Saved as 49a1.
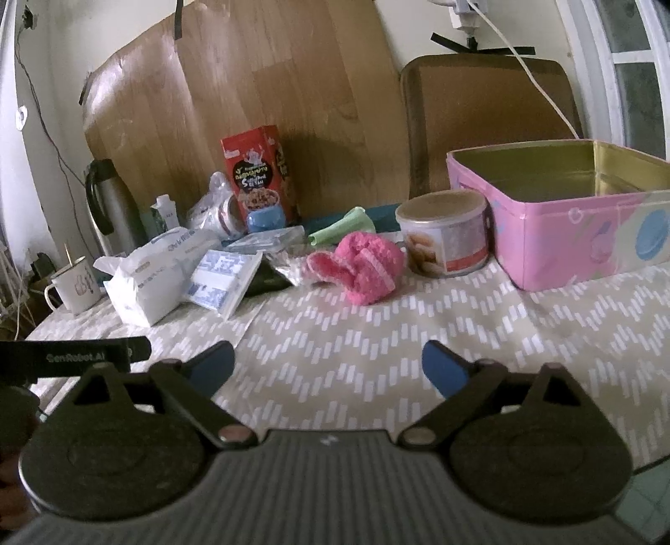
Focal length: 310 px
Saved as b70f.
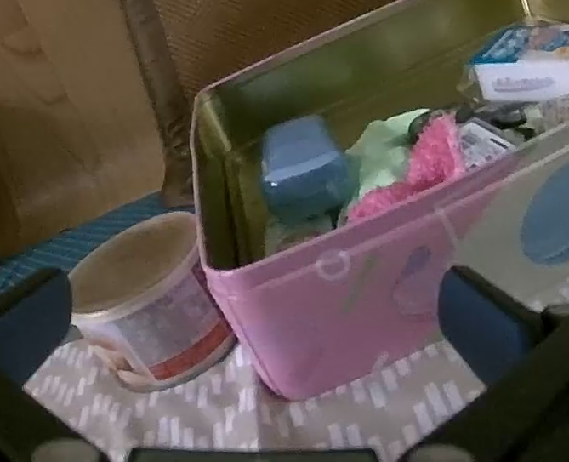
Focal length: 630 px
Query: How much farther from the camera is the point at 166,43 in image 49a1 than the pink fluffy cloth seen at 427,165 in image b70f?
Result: 229 millimeters
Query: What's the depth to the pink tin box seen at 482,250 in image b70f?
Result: 240 millimeters
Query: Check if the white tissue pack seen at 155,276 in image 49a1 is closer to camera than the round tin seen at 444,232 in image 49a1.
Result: no
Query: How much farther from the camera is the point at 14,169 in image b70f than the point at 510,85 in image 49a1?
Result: 152 millimeters
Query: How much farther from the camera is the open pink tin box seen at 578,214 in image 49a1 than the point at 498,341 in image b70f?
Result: 85 millimeters
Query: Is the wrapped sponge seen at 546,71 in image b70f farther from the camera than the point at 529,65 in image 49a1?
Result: no
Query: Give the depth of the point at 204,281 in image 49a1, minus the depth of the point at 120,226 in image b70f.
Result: -209 millimeters
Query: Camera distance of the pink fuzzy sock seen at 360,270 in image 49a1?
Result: 242 millimeters
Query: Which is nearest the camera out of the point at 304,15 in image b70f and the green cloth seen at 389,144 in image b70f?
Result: the green cloth seen at 389,144 in image b70f
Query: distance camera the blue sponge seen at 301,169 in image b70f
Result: 341 millimeters
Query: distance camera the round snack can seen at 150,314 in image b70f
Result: 282 millimeters
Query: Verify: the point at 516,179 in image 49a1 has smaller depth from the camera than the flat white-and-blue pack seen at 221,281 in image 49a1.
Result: no
